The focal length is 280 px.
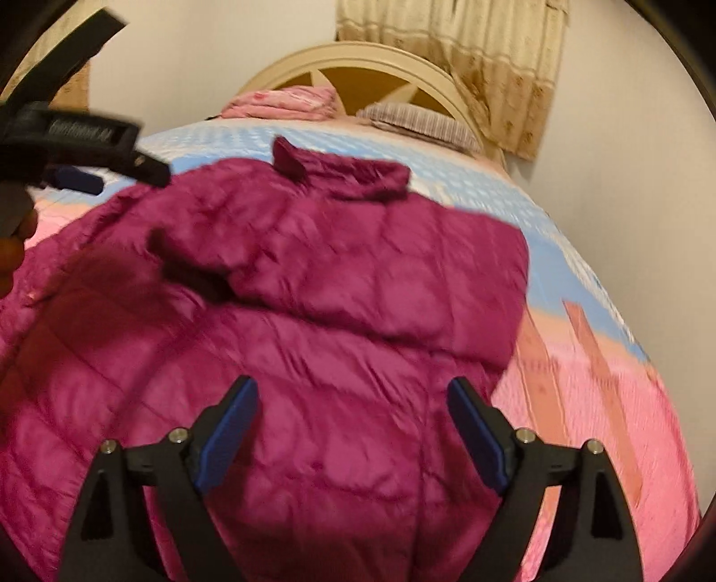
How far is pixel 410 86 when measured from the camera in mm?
1150

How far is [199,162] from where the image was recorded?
1.387ft

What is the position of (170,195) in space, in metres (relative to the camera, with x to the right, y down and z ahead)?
(-0.171, -0.105, 0.206)

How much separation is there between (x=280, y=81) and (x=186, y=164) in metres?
1.404

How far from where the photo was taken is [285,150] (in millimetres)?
307

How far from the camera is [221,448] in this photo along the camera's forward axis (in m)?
0.072

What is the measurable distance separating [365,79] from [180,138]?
1.120 meters

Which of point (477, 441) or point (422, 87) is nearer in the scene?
point (477, 441)

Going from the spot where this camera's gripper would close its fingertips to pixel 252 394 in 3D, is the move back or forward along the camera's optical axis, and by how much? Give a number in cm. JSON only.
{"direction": "back", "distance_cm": 2.3}

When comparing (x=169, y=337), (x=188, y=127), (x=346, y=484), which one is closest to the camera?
(x=346, y=484)

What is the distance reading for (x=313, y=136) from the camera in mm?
717

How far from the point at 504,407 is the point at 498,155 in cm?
165.2

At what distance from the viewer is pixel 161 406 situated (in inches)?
4.24

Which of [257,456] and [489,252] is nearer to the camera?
[257,456]

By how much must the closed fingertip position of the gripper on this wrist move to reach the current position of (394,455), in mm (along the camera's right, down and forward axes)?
(20, 35, -13)

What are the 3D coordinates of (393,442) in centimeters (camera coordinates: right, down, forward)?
(2.1, 6.6, 12.2)

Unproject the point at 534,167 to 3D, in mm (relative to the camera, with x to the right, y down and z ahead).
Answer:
(1158, -869, 1277)

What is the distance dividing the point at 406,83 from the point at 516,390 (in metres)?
1.644

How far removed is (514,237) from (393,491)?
0.823 ft

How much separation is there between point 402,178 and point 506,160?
1.557 metres

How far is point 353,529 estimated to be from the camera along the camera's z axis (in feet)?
0.293

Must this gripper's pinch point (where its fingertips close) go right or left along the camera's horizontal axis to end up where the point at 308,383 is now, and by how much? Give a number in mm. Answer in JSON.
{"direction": "left", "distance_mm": 24}

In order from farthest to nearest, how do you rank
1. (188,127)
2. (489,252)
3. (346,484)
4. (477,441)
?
(188,127) > (489,252) > (346,484) > (477,441)

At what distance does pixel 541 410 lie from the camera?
15.7 cm

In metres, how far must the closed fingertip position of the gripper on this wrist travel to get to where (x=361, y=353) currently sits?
0.029

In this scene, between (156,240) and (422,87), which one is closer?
(156,240)

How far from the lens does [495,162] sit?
4.137ft
